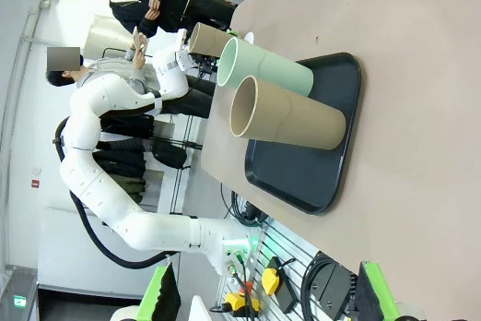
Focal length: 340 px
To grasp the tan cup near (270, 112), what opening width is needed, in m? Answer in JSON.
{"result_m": 0.072}
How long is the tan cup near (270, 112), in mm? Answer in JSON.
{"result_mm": 169}
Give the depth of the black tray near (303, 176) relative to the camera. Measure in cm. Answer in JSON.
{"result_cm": 57.7}
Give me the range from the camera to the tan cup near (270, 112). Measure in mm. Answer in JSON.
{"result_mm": 423}
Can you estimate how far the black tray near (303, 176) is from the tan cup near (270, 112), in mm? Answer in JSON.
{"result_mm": 185}
